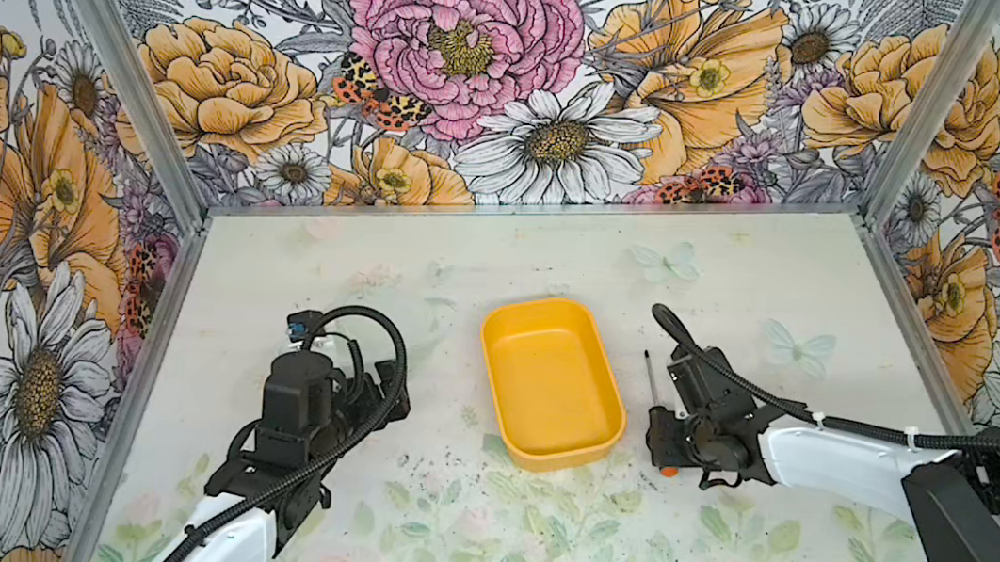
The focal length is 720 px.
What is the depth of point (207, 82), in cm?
108.4
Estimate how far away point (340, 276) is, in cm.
114.2
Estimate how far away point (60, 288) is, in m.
0.909
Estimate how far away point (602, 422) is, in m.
0.979
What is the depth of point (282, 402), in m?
0.642
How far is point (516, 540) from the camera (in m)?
0.879
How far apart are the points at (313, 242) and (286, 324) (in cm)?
47.4
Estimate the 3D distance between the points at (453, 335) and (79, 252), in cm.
51.9
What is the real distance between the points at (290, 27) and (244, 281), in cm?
39.9
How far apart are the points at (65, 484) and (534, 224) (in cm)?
77.6
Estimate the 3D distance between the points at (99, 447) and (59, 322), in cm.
20.3
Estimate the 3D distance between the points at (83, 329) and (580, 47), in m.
0.792
